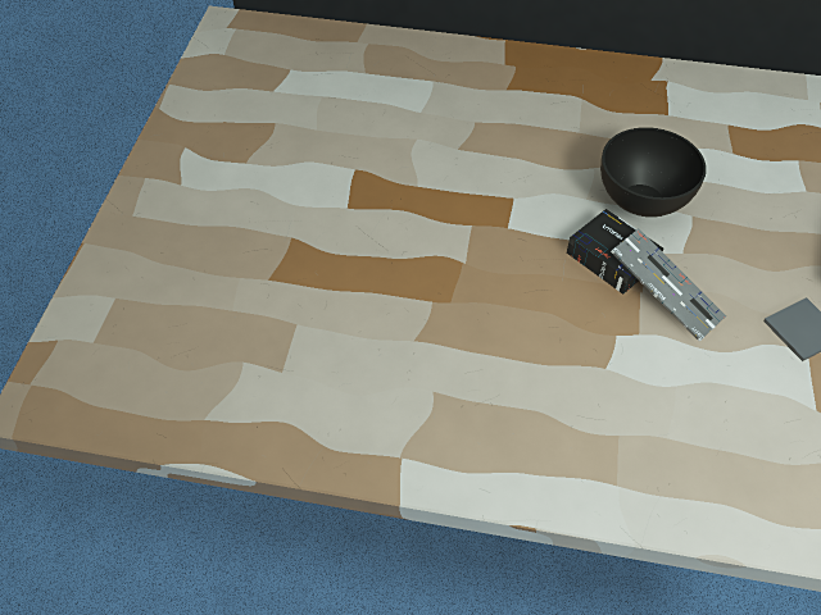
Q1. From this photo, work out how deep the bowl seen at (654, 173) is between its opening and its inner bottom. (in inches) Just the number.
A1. 2.3

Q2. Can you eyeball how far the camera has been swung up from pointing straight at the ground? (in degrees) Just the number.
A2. 37

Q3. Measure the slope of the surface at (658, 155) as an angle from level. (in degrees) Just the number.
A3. 63

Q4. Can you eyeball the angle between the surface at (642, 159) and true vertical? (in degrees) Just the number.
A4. 34

